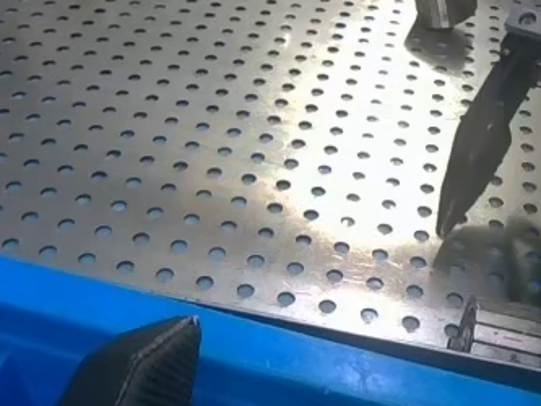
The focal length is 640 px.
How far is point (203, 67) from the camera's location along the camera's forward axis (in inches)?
14.10

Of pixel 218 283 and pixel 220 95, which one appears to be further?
pixel 220 95

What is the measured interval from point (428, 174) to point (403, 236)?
0.147 feet

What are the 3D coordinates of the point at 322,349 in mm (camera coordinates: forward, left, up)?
(134, -11, -32)

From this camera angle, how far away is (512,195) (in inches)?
11.07

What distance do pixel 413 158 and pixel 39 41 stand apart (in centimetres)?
22.2

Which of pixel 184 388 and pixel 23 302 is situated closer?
pixel 184 388

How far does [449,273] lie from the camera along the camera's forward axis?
9.65 inches

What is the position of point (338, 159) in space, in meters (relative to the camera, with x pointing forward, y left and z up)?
(0.300, -0.032, 0.020)

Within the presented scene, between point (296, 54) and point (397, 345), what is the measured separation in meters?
0.252

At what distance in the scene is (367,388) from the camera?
0.412 ft

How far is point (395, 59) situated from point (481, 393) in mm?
278

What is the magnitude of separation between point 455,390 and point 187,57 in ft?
0.918

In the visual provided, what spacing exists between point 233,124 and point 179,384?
9.32 inches

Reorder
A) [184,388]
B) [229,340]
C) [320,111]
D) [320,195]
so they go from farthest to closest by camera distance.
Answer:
[320,111], [320,195], [229,340], [184,388]

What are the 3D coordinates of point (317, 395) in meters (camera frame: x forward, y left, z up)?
(0.128, -0.010, -0.040)

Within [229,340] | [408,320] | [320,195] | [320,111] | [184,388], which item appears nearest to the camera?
[184,388]

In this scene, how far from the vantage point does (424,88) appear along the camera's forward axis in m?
0.352

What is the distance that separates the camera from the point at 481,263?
0.814 ft

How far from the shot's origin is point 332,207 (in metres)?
0.274

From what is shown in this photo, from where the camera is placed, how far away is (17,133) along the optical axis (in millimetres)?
312

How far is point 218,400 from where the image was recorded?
14.1cm

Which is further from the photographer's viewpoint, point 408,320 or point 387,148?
point 387,148
